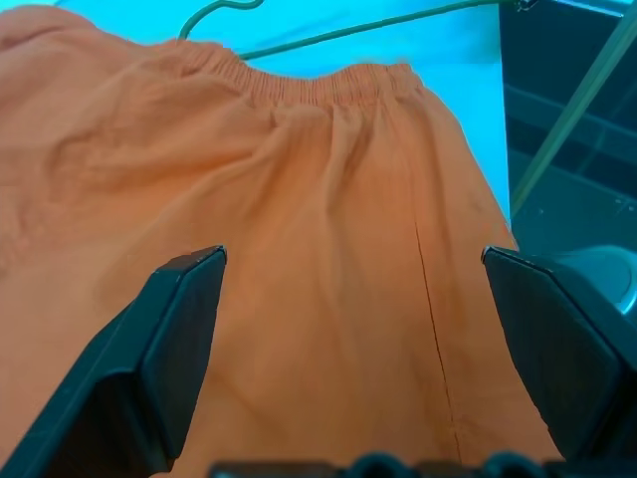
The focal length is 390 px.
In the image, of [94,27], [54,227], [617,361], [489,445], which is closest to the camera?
[617,361]

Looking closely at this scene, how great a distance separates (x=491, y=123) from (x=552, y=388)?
21.2 cm

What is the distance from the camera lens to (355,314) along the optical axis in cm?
16.2

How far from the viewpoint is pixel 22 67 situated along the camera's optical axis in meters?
0.245

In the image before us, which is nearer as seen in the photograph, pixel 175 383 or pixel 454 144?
pixel 175 383

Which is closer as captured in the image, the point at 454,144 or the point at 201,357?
the point at 201,357

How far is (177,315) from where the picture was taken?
0.233 feet

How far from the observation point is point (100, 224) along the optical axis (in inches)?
7.51

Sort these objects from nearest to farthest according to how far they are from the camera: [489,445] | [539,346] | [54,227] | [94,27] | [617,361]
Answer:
[617,361] → [539,346] → [489,445] → [54,227] → [94,27]

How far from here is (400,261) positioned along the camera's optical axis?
174mm

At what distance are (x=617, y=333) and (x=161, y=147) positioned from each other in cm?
20.7

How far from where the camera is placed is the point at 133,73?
22.7 cm

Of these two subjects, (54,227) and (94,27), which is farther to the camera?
(94,27)

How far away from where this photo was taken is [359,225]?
0.186m

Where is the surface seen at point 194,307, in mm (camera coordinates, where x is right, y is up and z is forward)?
(-25, -14, 80)

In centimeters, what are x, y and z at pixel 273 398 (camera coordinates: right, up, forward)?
(-1.7, -5.9, 14.5)

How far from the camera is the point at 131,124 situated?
0.213m

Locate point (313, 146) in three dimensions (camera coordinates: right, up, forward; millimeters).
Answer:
(-3, 50, 211)

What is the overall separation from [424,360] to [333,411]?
3.9 centimetres

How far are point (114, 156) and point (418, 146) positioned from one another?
0.162m

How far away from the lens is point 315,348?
153mm

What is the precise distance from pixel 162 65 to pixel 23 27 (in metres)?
0.113

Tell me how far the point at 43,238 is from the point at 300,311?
0.132 metres
